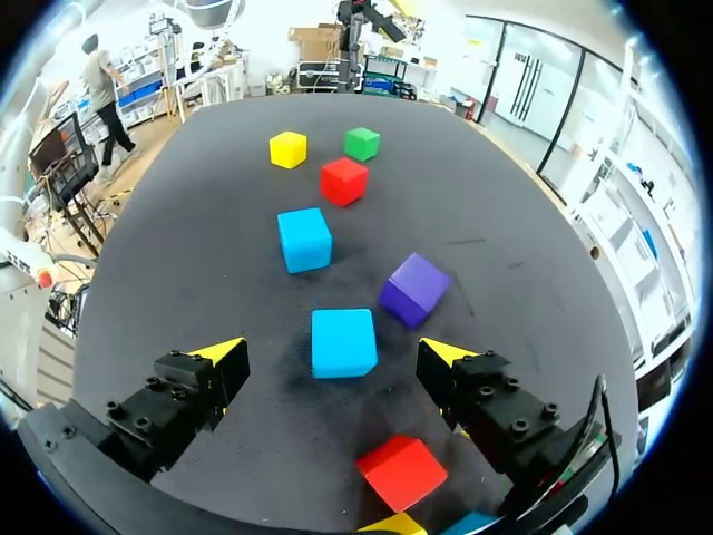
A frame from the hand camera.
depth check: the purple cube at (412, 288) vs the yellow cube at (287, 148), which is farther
The yellow cube, by depth.
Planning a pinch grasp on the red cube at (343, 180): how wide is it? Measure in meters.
0.042 meters or so.
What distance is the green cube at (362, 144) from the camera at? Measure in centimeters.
It's about 24.6 centimeters away.
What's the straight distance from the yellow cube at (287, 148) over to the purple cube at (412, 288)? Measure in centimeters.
Around 19.1 centimeters.
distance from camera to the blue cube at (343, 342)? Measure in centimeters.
It's roughly 10.3 centimeters from the lens.
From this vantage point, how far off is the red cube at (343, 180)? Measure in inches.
About 7.3 inches.
